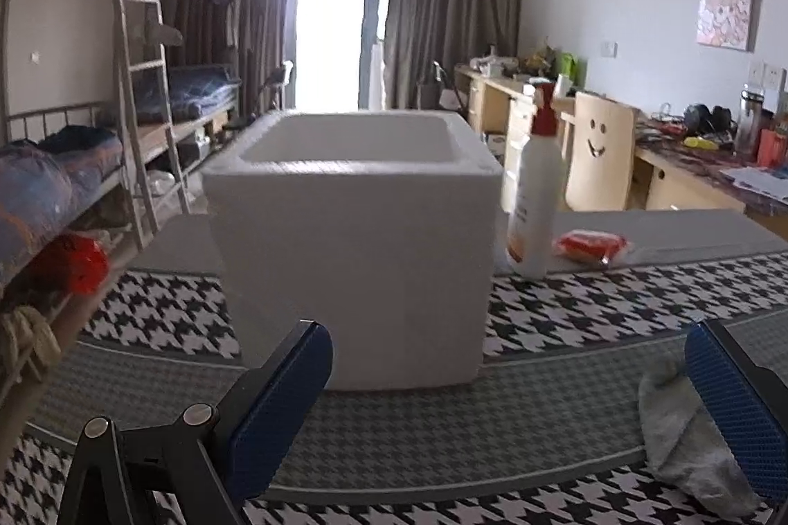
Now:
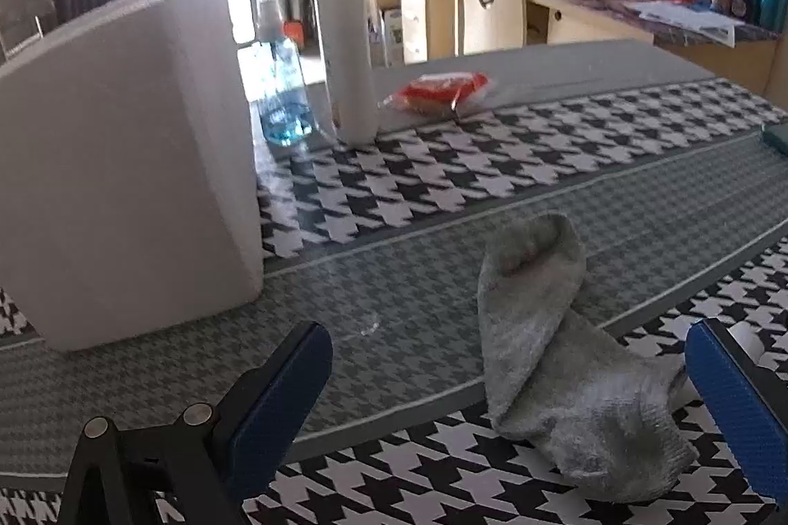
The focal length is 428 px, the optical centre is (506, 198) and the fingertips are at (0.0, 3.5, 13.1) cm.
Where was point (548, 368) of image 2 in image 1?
[684, 443]
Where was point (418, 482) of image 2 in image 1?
[603, 505]
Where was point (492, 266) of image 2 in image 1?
[649, 380]
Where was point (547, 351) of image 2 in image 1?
[684, 433]
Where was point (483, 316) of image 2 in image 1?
[643, 410]
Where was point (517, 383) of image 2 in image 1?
[668, 448]
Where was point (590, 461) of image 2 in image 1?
[714, 489]
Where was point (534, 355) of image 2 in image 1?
[678, 433]
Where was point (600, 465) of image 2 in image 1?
[719, 491]
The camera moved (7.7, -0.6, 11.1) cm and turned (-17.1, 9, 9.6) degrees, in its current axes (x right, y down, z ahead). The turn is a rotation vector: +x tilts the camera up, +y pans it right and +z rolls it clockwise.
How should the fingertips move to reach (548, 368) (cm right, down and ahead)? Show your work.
Same point in image 1: (684, 443)
Lens distortion: too large to triangulate
Depth ≈ 16.9 cm
Right of the camera ≈ 1.7 cm
Down from the camera ≈ 7.1 cm
Offset = (right, down, depth) − fingertips = (1.7, 7.1, 16.9) − (0.0, 3.5, 13.1) = (1.7, 3.6, 3.8) cm
Would closing now pinch that exact spot? no
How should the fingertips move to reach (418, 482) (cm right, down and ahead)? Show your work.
Same point in image 1: (603, 505)
Lens distortion: too large to triangulate
Depth ≈ 13.3 cm
Right of the camera ≈ -3.3 cm
Down from the camera ≈ 10.7 cm
Offset = (right, down, depth) − fingertips = (-3.3, 10.7, 13.3) − (0.0, 3.5, 13.1) = (-3.3, 7.2, 0.2) cm
Would closing now pinch that exact spot? no
